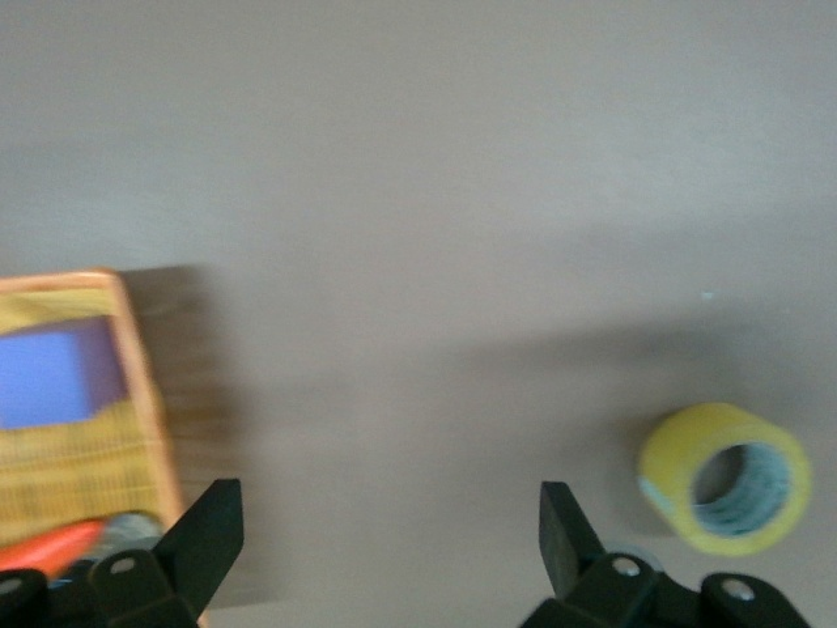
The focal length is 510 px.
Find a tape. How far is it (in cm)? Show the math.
Position in the image: (679, 469)
Opposite edges: (672, 529), (776, 425)
Apparent span = sqrt((776 - 672)^2 + (529 - 425)^2) = 147 px
Physical span: about 10.8 cm
Depth = focal length * physical span / apparent span = 510 * 10.8 / 147 = 37.5 cm
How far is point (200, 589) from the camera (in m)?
0.123
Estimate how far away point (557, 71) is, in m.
0.374
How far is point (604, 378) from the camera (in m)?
0.411
